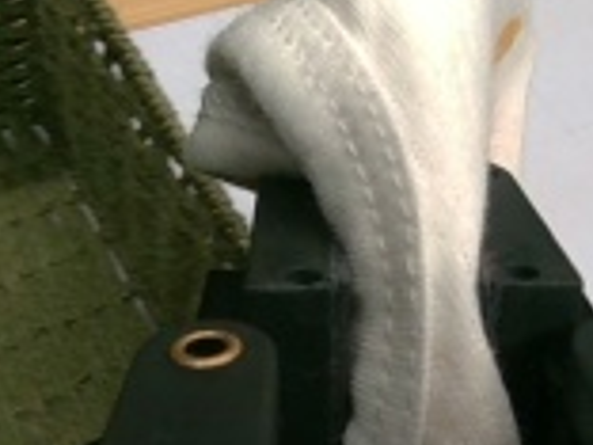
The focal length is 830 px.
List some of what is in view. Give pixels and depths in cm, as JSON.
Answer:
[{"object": "fabric", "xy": [423, 294], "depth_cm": 8.7}]

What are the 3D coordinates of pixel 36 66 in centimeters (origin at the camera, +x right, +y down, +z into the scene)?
(-11.0, -6.5, 35.9)

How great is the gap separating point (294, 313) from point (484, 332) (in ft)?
0.072

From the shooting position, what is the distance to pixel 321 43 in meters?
0.094

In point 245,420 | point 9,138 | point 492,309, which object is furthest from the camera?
point 9,138

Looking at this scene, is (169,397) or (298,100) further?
(298,100)

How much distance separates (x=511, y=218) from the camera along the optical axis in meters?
0.101

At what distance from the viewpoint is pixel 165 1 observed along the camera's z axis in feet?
1.584

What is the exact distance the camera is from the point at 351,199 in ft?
0.300

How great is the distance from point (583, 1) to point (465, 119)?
1.613 ft

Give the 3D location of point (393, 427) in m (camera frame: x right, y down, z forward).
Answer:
(0.010, 0.022, 0.085)

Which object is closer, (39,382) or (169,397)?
(169,397)

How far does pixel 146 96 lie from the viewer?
0.264 m

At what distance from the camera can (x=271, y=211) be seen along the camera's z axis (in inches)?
3.92

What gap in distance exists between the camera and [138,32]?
44.9 centimetres

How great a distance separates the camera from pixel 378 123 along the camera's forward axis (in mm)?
91

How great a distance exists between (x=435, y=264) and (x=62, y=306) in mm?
273

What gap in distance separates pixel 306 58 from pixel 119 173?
0.748 feet
